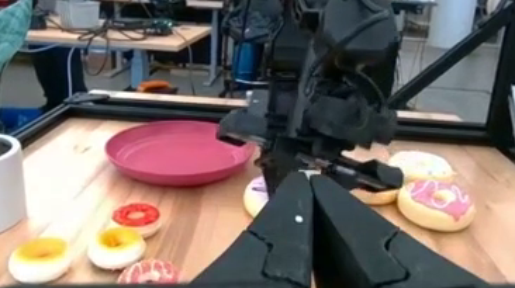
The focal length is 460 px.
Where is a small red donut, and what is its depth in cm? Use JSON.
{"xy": [154, 269], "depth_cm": 37.3}
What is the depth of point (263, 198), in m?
0.481
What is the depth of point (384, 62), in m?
0.373
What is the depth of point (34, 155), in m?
0.611
